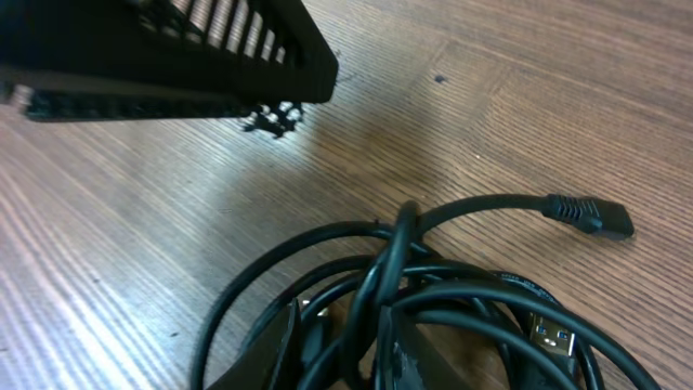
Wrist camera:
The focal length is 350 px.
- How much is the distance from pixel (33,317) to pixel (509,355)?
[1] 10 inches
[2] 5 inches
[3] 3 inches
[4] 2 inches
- 1
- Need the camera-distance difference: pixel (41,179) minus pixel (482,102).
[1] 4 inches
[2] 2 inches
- 2
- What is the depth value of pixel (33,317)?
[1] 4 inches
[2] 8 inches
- 2
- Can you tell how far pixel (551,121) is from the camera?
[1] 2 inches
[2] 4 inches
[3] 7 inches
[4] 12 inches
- 3
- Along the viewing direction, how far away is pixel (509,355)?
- 5 inches
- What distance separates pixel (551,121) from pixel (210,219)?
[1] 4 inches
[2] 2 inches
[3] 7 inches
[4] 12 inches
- 3
